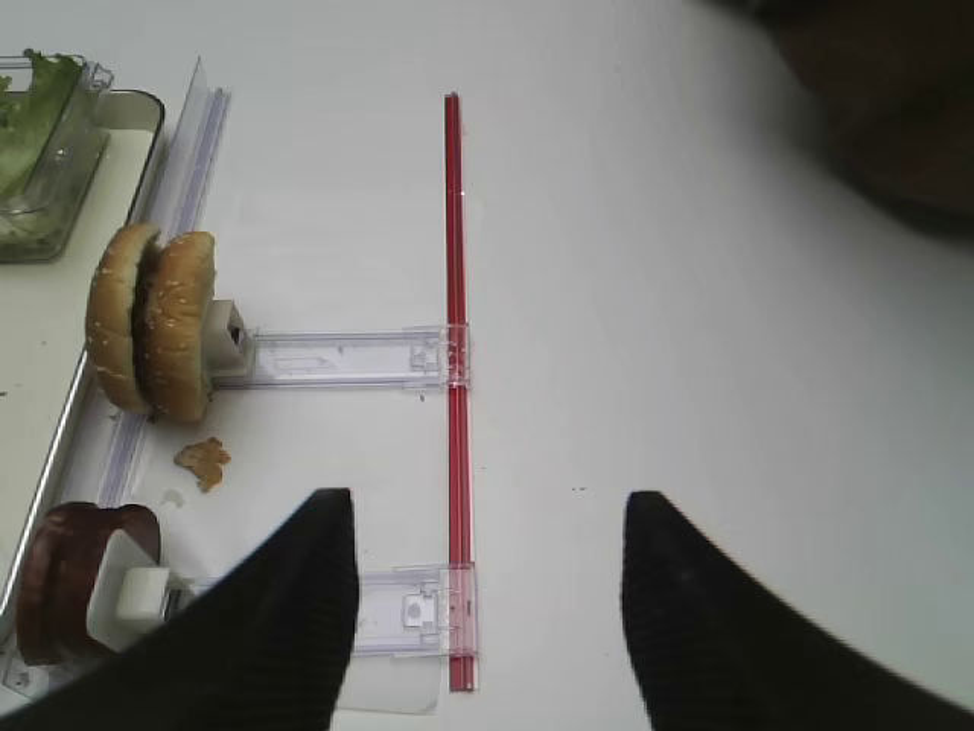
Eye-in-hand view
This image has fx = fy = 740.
Question: Measure the sideways offset of the bun at (116, 296) from the jaws. No need to be exact.
Answer: 6 inches left.

Question: What's the approach distance from the fingertips to the bun at (116, 296)? No need to be exact.
Answer: ~8 inches.

